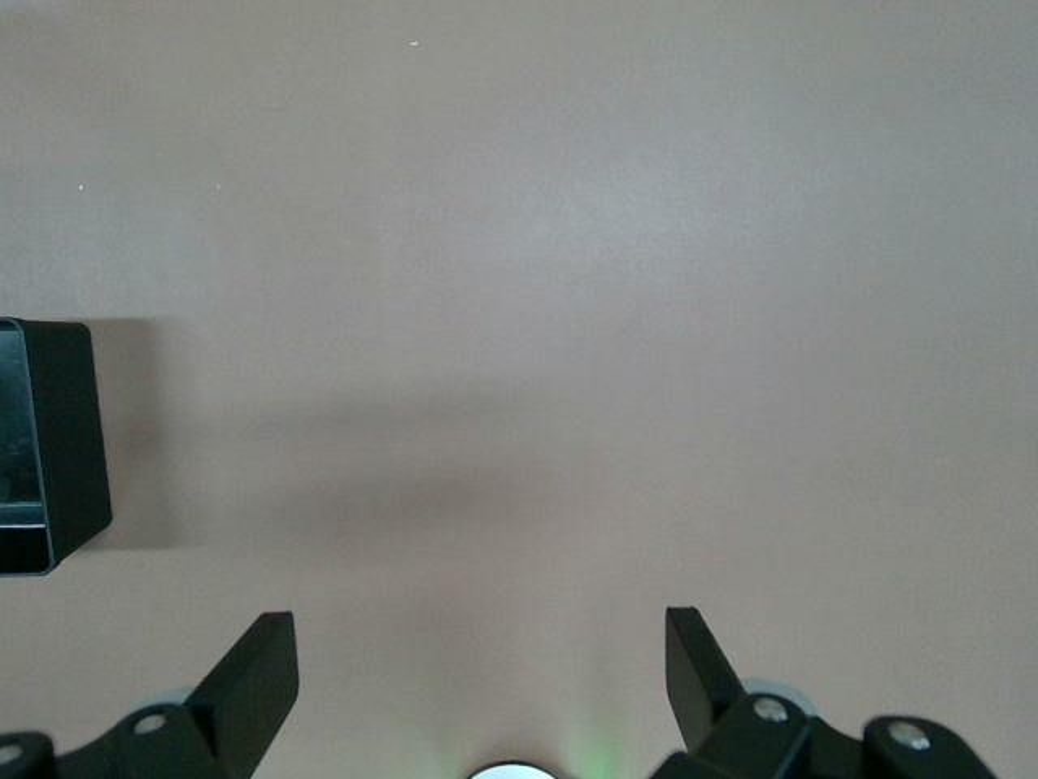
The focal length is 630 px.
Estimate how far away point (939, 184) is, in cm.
62.7
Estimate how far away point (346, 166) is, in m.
0.627
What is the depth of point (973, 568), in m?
0.690
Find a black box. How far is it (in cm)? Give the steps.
Pixel: (55, 503)
Edge pixels: (55, 323), (55, 565)
Size in pixels = 565 − 323 = 242 px
Actual size ≈ 22.8 cm
Depth = focal length × actual size ÷ size in pixels = 630 × 22.8 ÷ 242 = 59.4 cm
